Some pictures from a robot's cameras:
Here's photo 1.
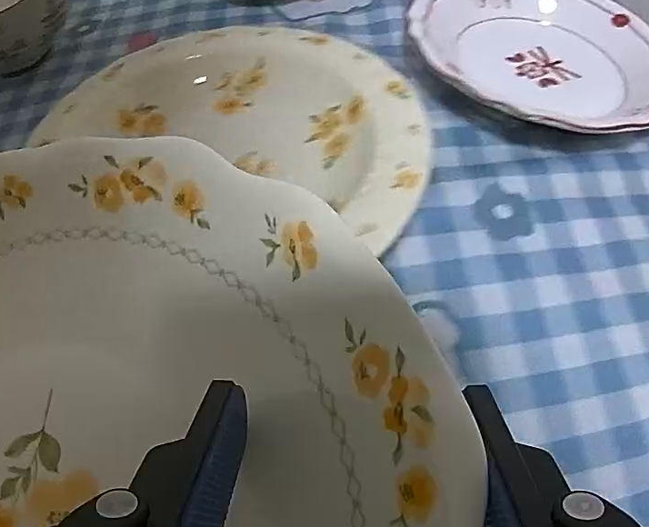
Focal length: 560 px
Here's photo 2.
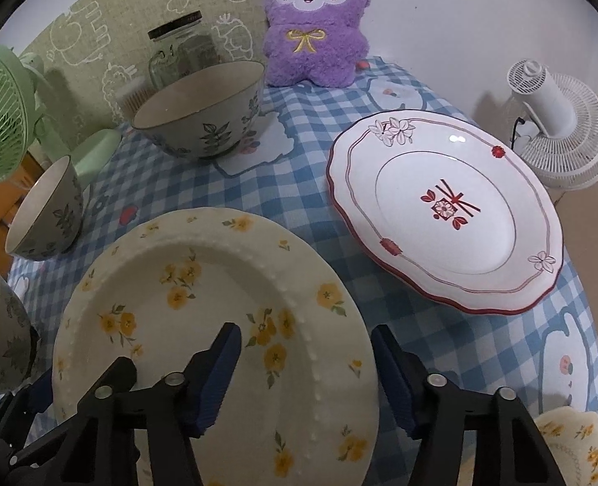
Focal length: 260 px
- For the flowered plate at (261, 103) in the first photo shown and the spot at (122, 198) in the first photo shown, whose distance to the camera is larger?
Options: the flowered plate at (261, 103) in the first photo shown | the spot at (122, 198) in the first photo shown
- the flowered plate at (261, 103) in the first photo shown
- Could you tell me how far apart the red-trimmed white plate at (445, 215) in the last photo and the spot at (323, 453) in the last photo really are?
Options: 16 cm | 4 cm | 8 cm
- 16 cm
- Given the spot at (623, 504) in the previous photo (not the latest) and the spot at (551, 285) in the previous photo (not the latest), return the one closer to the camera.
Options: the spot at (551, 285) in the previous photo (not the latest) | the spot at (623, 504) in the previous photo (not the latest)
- the spot at (623, 504) in the previous photo (not the latest)
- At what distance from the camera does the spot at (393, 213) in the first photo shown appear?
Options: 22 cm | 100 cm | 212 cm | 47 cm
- 22 cm
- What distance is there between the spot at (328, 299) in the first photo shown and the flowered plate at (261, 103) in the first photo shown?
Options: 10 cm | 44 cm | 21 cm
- 21 cm
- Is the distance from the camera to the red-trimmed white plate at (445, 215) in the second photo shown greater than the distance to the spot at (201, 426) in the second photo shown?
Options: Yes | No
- Yes
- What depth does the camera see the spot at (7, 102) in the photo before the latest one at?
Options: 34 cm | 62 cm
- 34 cm
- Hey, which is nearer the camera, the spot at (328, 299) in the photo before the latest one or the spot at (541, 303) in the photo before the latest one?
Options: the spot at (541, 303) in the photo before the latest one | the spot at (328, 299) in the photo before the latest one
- the spot at (328, 299) in the photo before the latest one
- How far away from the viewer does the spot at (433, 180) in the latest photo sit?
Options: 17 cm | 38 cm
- 17 cm
